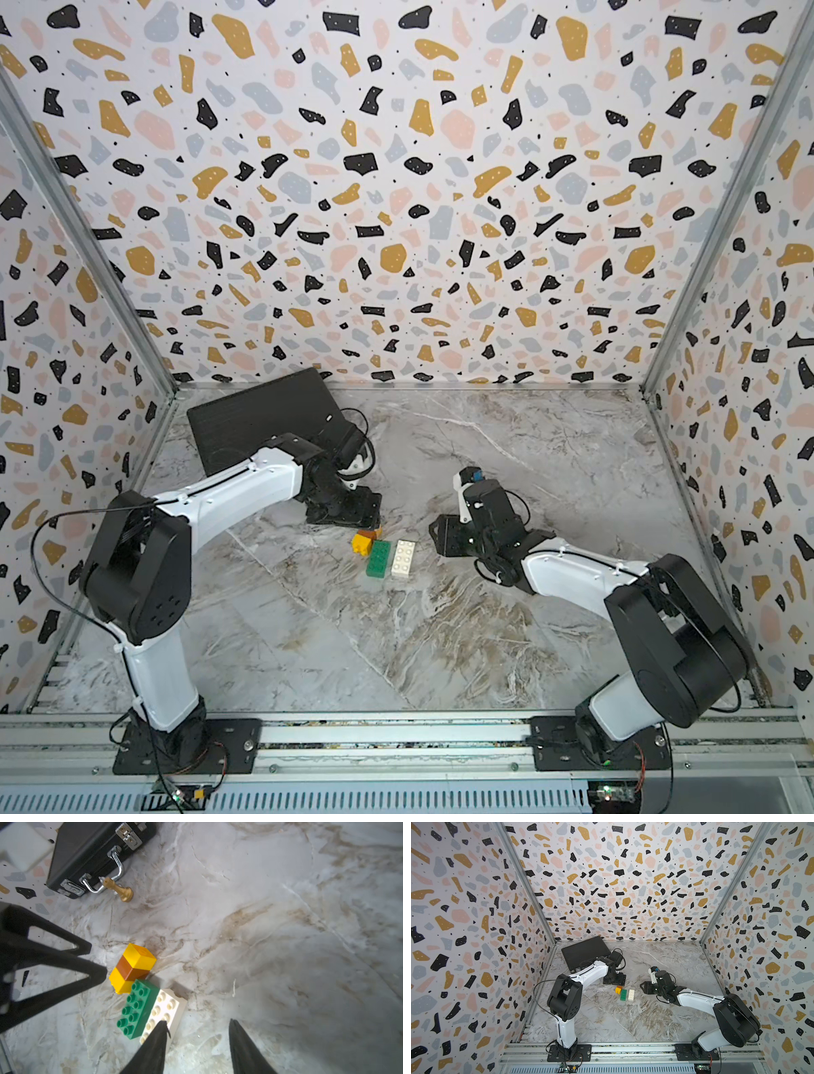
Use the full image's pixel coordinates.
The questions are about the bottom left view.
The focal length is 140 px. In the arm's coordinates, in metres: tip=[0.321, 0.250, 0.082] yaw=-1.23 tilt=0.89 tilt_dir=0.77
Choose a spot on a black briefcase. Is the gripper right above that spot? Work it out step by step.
Black briefcase: pixel (87, 850)
Spot straight below the gripper: (227, 1016)
Error right in the picture ≈ -0.250 m
Error up in the picture ≈ 0.276 m
Picture right, in the arm's axes = (cos(yaw), sin(yaw)) = (cos(-1.23), sin(-1.23)) = (0.334, -0.942)
Picture up, in the arm's axes = (-sin(yaw), cos(yaw)) = (0.942, 0.334)
Move = error right × picture right + error up × picture up = -0.250 × (0.334, -0.942) + 0.276 × (0.942, 0.334) = (0.176, 0.328) m
New position = tip + move = (0.321, 0.250) + (0.176, 0.328) = (0.497, 0.578) m
Distance to move = √(0.176² + 0.328²) = 0.372 m
Lined up (within 0.02 m)? 0.372 ≥ 0.02, so no
